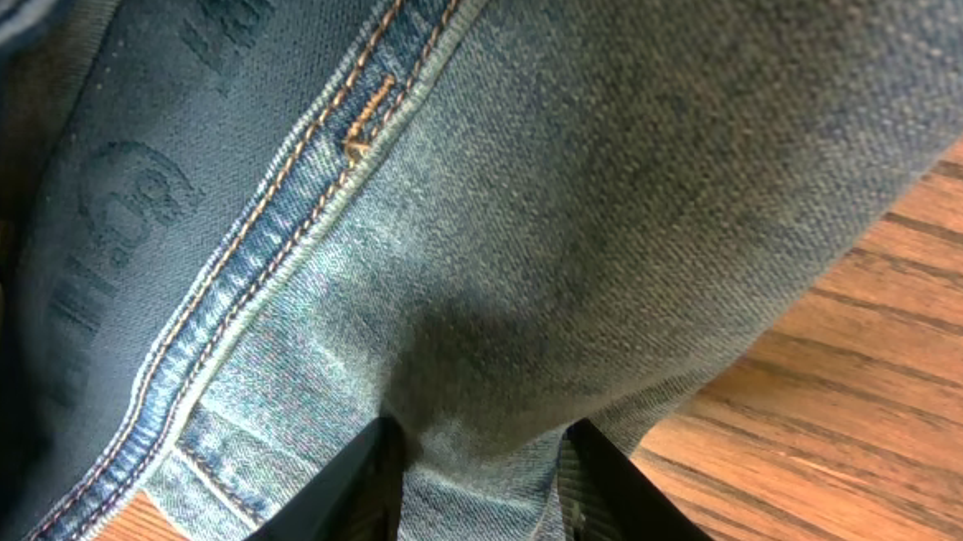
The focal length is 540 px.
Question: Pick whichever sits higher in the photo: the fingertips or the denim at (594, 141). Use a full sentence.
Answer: In the photo, the denim at (594, 141) appears higher than the fingertips.

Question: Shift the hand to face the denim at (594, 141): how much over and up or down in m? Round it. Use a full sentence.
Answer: In the wrist camera view, aligning the jaws with the denim at (594, 141) takes a move of 0.02 m to the right and 0.05 m up.

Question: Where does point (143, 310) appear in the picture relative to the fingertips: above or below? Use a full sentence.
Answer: Point (143, 310) appears above the fingertips in the picture.

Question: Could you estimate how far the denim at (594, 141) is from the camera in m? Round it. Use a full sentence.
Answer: The camera is separated from the denim at (594, 141) by 0.08 m.

